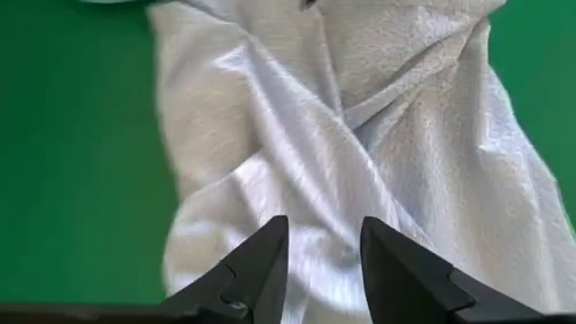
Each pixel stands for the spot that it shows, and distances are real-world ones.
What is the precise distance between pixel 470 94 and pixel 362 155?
90 millimetres

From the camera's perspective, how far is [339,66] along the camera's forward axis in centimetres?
25.6

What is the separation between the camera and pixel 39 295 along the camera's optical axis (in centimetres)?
23.5

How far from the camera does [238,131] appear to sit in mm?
245

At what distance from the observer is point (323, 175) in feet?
0.750

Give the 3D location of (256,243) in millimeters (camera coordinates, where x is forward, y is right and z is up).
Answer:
(86, -7, -19)

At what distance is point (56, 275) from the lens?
0.782ft

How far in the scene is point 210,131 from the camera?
0.246m

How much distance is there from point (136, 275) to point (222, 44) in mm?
165

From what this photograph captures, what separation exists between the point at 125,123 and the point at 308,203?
142mm

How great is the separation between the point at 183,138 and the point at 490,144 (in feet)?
0.657

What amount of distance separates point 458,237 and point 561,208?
0.074 meters

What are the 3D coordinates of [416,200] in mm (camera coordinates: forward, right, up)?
(234, 81, -24)

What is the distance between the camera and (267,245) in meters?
0.084

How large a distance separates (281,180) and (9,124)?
200mm

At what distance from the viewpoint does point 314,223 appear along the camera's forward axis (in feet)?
0.728

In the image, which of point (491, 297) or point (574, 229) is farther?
point (574, 229)

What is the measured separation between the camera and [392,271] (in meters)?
0.084

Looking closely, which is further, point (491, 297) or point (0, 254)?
point (0, 254)

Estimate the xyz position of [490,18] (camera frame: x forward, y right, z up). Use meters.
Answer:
(0.272, 0.147, 0.104)

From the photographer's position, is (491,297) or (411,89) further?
(411,89)
